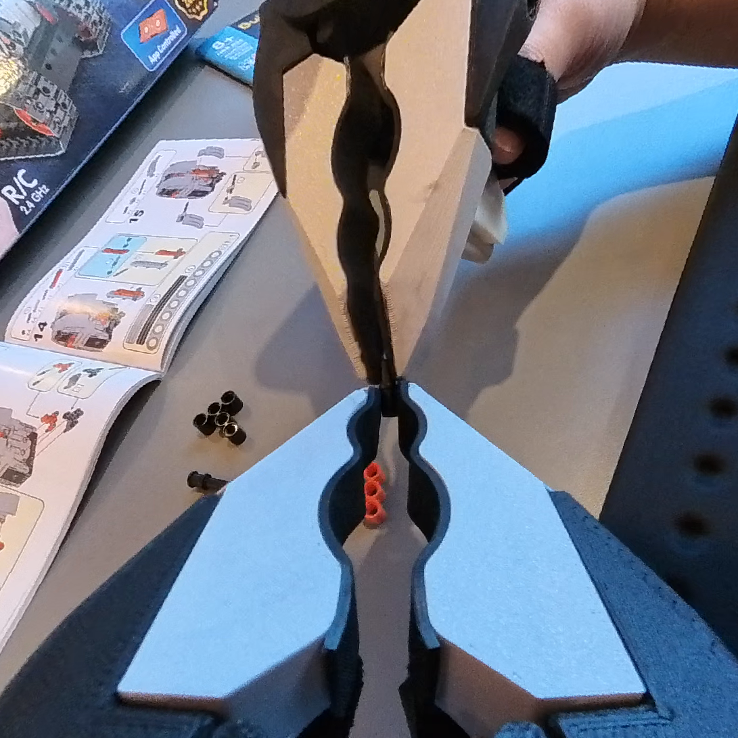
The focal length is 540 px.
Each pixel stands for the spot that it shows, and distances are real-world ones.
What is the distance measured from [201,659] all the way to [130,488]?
8.08 inches

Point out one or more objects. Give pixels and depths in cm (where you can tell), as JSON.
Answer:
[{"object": "small black pin", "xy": [386, 400]}, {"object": "grey table", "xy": [517, 339], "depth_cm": 23.7}]

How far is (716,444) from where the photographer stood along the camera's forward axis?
0.17 metres

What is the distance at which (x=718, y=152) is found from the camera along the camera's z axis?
26.7 centimetres

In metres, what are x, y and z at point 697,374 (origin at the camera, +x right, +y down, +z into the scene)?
(0.113, 0.003, 0.183)

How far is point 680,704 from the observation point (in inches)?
2.24

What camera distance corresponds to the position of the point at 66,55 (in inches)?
15.38

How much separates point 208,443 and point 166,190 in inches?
8.15

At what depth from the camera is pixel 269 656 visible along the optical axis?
65 mm

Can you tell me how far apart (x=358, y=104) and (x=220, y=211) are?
202 mm

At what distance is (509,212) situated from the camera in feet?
0.94

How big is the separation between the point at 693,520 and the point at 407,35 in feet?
0.52

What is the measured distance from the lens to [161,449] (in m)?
0.26

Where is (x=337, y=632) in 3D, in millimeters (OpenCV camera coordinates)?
(-4, 35, 68)

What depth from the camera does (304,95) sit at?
17.9 centimetres
